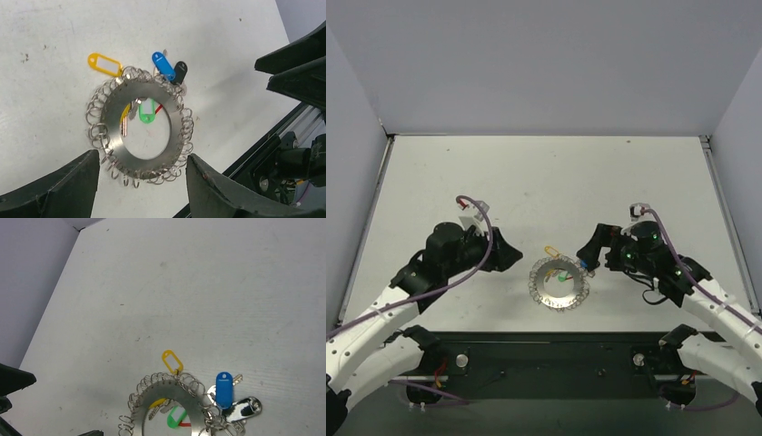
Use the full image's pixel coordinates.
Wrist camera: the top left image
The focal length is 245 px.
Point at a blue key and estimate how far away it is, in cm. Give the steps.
Pixel: (162, 66)
Endpoints: (154, 52), (172, 80)
Apparent size = √((172 − 154)² + (80 − 52)²) = 33 px
True size ≈ 5.0 cm
Distance from the camera = focal length × true size / apparent size = 245 × 5.0 / 33 = 37.1 cm
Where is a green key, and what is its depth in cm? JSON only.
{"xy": [147, 112], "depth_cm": 34.4}
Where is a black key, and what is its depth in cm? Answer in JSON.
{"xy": [179, 71], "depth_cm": 38.8}
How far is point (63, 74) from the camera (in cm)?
28.6
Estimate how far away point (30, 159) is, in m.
0.255
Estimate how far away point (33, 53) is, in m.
0.270
